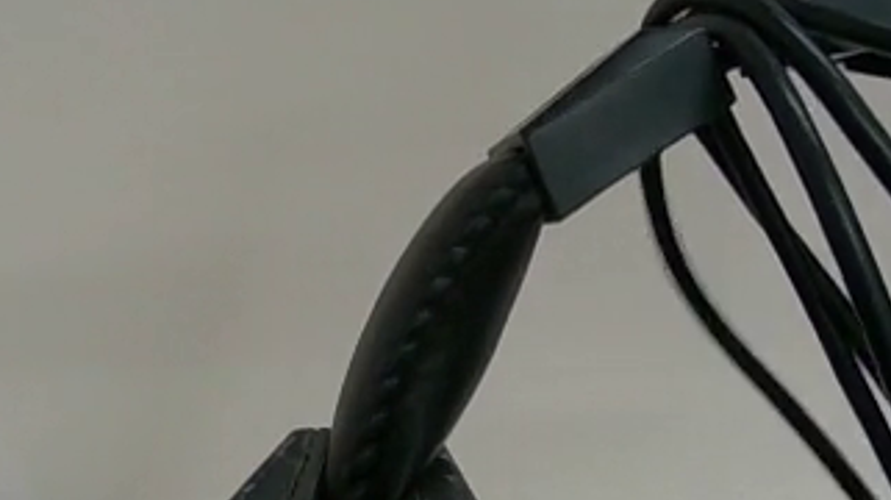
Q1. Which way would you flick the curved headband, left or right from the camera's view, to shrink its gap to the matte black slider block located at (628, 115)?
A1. right

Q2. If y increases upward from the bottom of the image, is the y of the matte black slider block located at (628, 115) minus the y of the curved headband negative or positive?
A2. positive

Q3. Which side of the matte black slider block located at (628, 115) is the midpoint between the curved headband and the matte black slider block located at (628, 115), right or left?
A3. left

